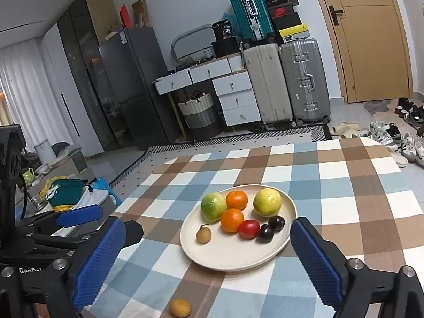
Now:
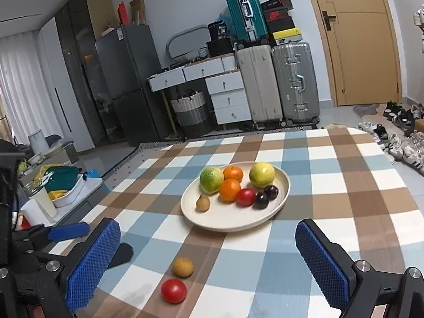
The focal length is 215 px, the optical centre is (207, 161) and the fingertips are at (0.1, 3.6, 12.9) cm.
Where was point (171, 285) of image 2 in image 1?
out of view
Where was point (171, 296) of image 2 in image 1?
out of view
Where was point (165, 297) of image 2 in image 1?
out of view
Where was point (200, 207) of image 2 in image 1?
[200, 240]
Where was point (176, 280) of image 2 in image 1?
out of view
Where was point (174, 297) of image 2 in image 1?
out of view
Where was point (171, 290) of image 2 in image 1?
out of view
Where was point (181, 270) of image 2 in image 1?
[178, 312]
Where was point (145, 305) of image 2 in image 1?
out of view
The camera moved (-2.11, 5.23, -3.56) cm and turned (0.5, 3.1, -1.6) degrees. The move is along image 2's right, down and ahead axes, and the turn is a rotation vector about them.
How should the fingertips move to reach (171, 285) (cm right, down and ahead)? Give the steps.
Same point in image 1: out of view, so can't triangulate
Depth ≈ 22.7 cm
Right of the camera ≈ -4.4 cm
Down from the camera ≈ 15.2 cm
From the fingertips = (right, down, depth) - fingertips = (-4.4, 15.2, 22.7) - (0.1, 3.6, 12.9) = (-4.5, 11.6, 9.8) cm
If I closed now, would that point be between the fingertips? no
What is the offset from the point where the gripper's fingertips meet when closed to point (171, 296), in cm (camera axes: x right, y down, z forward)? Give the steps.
Same point in image 1: out of view, so can't triangulate
Depth ≈ 22.0 cm
Right of the camera ≈ -4.5 cm
Down from the camera ≈ 16.5 cm
From the fingertips = (right, down, depth) - fingertips = (-4.5, 16.5, 22.0) - (0.1, 3.6, 12.9) = (-4.6, 12.9, 9.1) cm
If I closed now, would that point be between the fingertips? no
